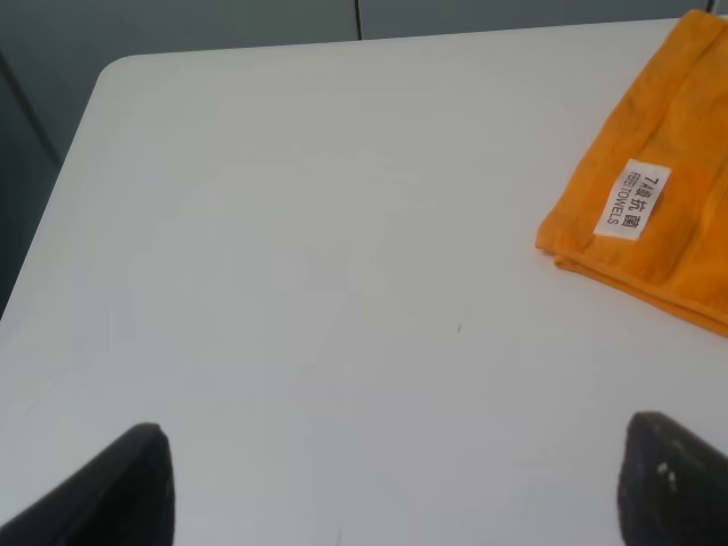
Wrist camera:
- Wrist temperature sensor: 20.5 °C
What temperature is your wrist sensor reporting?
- My wrist sensor is reporting 20.5 °C.
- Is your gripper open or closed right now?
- My gripper is open, with its two dark fingers well apart.
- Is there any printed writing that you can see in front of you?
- Yes, there is printed writing in view.
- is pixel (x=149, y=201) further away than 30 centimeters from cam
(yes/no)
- yes
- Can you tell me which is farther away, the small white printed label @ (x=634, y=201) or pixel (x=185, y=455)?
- Farther: the small white printed label @ (x=634, y=201)
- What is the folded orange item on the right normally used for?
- It is normally used for drying or wiping things.
